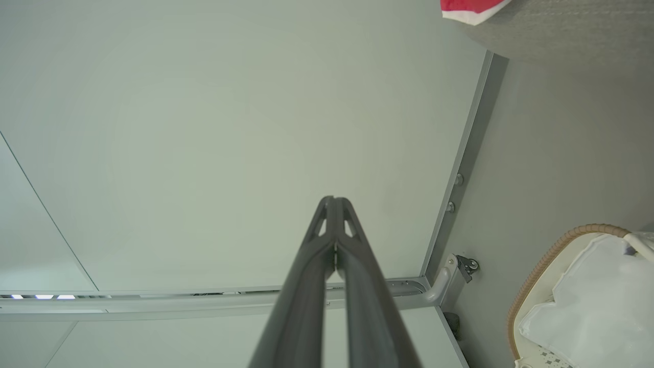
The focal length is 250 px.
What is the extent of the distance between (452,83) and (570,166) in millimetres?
297

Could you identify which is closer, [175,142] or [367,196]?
[175,142]

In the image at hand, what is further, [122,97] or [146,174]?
[146,174]

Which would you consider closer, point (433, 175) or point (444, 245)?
point (433, 175)

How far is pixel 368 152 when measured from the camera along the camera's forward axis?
2.204ft

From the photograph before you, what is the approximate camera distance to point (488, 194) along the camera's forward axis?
2.218ft

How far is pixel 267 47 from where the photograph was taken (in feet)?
1.75

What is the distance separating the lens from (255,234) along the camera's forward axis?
764 mm

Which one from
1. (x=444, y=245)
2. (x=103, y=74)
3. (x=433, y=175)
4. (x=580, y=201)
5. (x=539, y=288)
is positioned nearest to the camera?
(x=539, y=288)

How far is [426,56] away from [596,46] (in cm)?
45.3

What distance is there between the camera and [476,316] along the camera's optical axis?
72.7 cm

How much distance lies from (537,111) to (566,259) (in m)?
0.34

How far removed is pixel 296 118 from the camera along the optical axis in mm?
614

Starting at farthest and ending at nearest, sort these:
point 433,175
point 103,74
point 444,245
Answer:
point 444,245, point 433,175, point 103,74

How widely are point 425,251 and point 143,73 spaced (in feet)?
3.11

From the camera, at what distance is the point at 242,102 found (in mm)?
582

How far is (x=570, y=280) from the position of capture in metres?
0.36

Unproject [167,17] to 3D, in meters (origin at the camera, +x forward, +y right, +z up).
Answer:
(0.486, -0.320, 0.333)

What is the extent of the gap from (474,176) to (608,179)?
347 mm

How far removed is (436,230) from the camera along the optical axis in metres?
0.83

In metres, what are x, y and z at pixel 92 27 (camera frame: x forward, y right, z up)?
(0.473, -0.471, 0.313)

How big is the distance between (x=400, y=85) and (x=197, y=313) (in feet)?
2.83

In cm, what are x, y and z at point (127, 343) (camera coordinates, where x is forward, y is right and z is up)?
(66.2, -55.0, -44.4)
